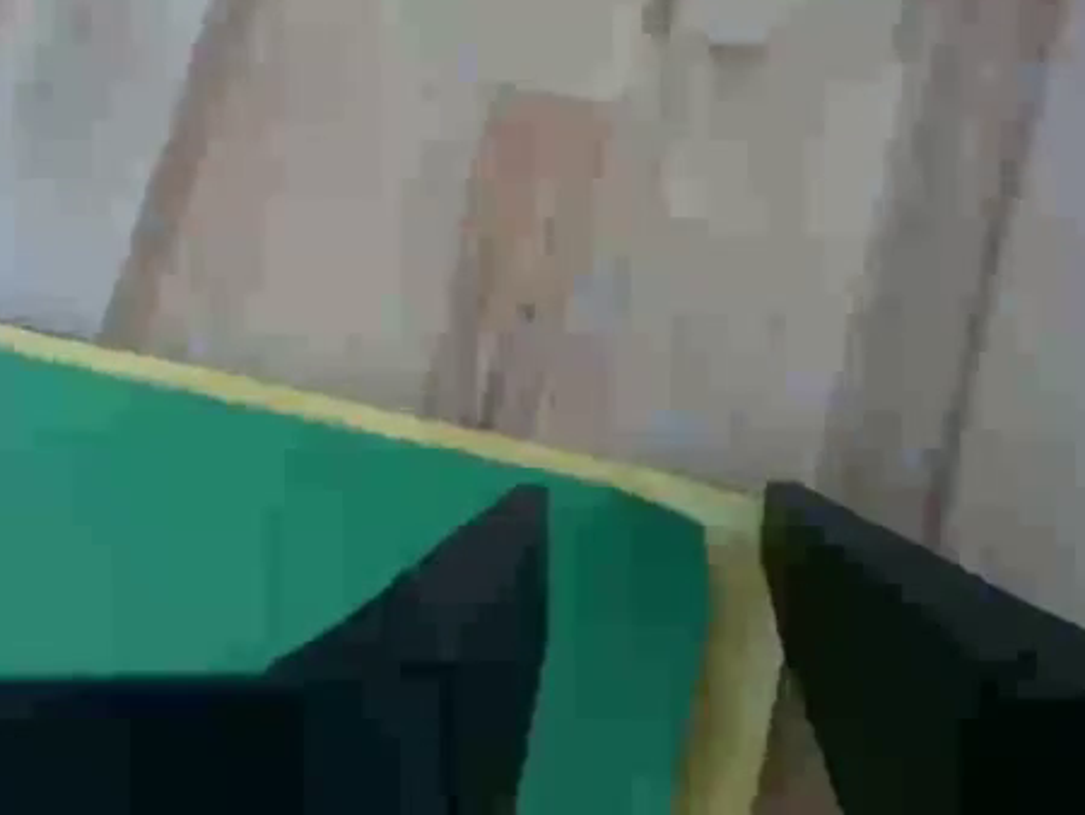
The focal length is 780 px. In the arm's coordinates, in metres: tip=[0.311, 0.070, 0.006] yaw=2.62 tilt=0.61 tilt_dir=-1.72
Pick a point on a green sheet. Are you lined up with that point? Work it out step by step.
Green sheet: at (92, 524)
Spot straight below the gripper: (677, 525)
Gap right in the picture ≈ -0.102 m
Gap up in the picture ≈ 0.001 m
Picture right, in the arm's axes = (cos(yaw), sin(yaw)) = (cos(2.62), sin(2.62)) = (-0.867, 0.498)
Picture up, in the arm's axes = (-sin(yaw), cos(yaw)) = (-0.498, -0.867)
Move = gap right × picture right + gap up × picture up = -0.102 × (-0.867, 0.498) + 0.001 × (-0.498, -0.867) = (0.088, -0.052) m
Target = tip + move = (0.311, 0.070) + (0.088, -0.052) = (0.399, 0.018) m
Length of the move = √(0.088² + (-0.052)²) = 0.102 m
Lined up (within 0.02 m)? 0.102 ≥ 0.02, so no
